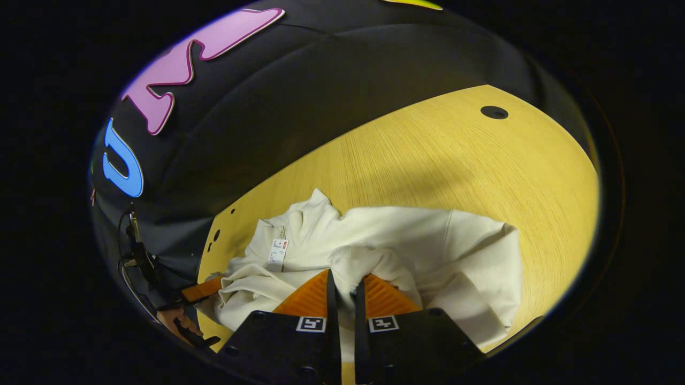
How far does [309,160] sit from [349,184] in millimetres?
165

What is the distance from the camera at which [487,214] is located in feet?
0.417

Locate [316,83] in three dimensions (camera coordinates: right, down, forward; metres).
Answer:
(-0.048, -0.229, 0.240)

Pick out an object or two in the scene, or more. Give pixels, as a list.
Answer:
- cuff [358,261]

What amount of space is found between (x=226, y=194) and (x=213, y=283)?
331 millimetres

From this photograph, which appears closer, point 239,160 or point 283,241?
point 283,241

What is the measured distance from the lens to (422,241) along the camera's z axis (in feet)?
0.492

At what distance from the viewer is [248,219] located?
38.3cm

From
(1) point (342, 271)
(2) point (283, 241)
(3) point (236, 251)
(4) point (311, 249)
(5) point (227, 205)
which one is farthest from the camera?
(5) point (227, 205)

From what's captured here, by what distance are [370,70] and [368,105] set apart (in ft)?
0.306

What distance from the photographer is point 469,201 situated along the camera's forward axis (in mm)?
147

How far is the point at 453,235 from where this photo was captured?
0.133 m

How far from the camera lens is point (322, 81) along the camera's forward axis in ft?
0.780

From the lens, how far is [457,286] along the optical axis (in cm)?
9.6

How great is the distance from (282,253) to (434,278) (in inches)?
8.24

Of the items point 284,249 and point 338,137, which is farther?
point 338,137

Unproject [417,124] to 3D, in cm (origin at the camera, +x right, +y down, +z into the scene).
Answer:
(13.2, -14.7, 26.0)

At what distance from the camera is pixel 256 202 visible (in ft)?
1.337
